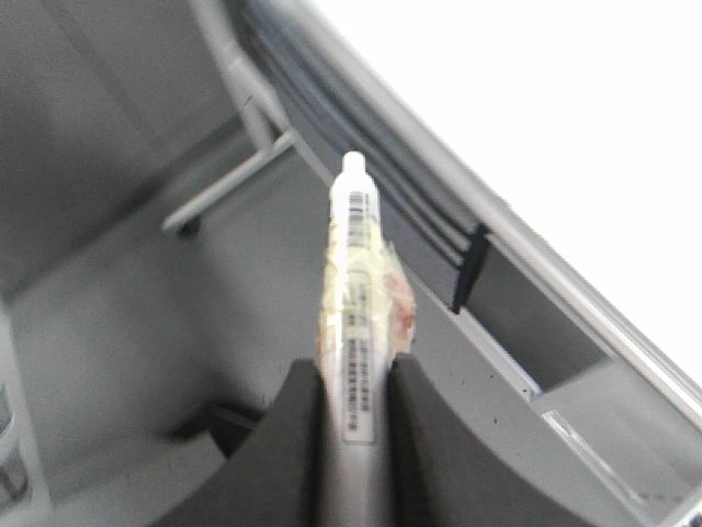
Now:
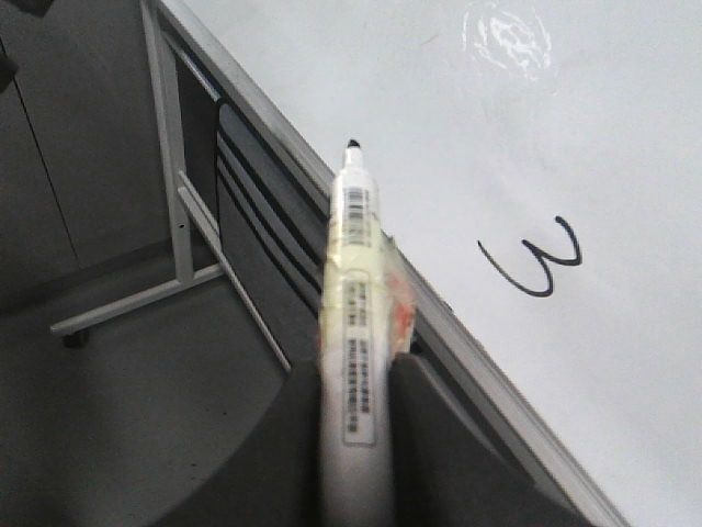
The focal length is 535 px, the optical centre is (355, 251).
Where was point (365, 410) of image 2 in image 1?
moved
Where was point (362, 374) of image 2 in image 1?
moved
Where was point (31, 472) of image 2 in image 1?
[186, 346]
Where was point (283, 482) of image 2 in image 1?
on the gripper
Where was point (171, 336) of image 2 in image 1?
[269, 209]
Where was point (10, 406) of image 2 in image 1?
[153, 295]
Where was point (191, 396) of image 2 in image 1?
[301, 261]
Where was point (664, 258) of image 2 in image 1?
out of view
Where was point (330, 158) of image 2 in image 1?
[348, 39]
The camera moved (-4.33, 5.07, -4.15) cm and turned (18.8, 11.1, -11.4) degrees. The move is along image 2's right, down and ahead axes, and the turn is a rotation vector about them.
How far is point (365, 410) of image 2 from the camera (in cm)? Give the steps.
Match in image 1: it moved, so can't triangulate
Estimated depth ≈ 9.7 cm
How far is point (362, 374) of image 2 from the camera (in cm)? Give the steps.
Match in image 1: it moved, so can't triangulate
Estimated depth ≈ 10.3 cm
